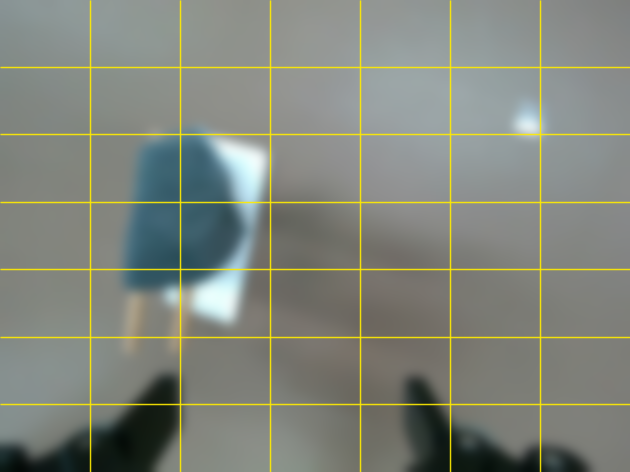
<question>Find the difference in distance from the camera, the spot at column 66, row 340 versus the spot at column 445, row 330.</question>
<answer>Approx. 12.1 cm</answer>
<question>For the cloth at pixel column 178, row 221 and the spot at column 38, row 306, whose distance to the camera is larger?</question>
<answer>The spot at column 38, row 306</answer>
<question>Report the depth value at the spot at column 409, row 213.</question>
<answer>Approx. 45.4 cm</answer>
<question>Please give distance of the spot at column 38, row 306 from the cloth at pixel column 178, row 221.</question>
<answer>Approx. 39.5 cm</answer>
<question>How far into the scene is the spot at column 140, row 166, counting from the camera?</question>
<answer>Approx. 35.0 cm</answer>
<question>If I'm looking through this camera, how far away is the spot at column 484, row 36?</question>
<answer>Approx. 39.9 cm</answer>
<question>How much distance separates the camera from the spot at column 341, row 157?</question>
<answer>Approx. 45.5 cm</answer>
